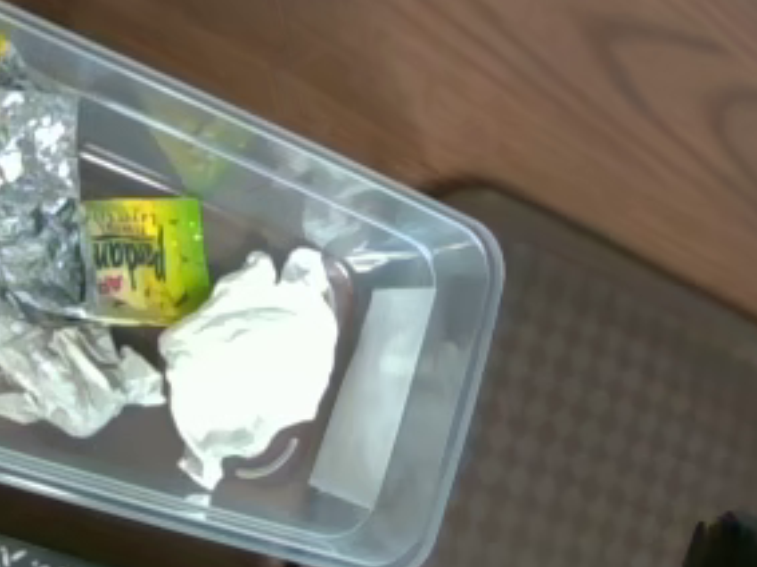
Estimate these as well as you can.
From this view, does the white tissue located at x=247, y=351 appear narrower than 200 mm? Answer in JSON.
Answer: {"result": true}
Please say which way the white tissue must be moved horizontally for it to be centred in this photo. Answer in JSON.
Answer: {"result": "right"}
